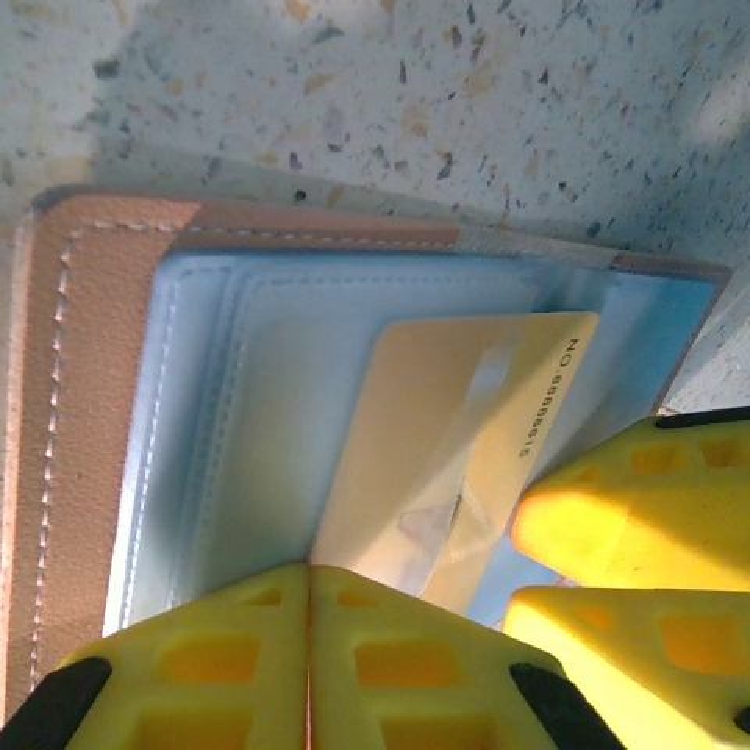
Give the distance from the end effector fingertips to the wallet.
Approximately 5.1 cm.
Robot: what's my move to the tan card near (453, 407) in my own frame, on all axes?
Right by 2.2 cm, up by 2.5 cm, forward by 1.5 cm.
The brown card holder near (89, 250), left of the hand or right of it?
Left.
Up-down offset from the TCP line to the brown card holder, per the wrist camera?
Up by 5.7 cm.
